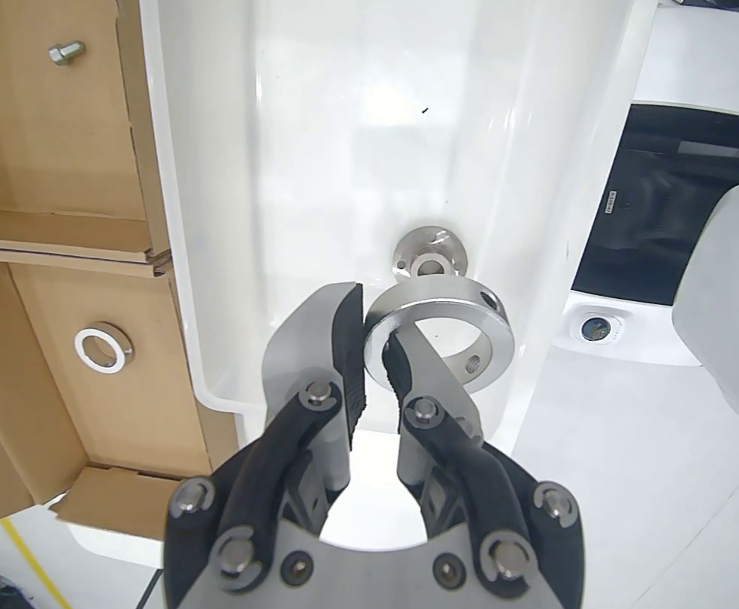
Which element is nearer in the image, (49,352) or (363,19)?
(363,19)

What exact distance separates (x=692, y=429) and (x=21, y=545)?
3455 millimetres

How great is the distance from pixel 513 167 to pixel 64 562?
10.080 ft

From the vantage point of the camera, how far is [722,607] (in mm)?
1554

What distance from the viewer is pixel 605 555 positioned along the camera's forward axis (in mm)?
1524

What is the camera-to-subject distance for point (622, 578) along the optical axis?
5.237 ft

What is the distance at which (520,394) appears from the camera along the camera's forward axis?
20.9 centimetres

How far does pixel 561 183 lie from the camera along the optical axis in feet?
0.81

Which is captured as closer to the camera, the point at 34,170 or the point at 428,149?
the point at 428,149

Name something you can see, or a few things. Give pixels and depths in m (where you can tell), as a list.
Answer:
- flanged bushing [428, 258]: 0.253 m
- steel shaft collar [486, 336]
- clear tray [163, 141]

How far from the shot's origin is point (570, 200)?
0.17 metres

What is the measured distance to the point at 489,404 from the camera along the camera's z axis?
8.89 inches

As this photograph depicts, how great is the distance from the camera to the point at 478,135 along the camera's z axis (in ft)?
0.79

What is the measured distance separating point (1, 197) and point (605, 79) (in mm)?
436

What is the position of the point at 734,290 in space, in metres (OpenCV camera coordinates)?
(0.275, -0.011, 0.252)

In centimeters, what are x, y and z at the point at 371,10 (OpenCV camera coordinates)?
(0.1, -17.9, 21.7)

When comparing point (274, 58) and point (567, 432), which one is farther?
point (567, 432)

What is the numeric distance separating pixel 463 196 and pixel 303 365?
203mm
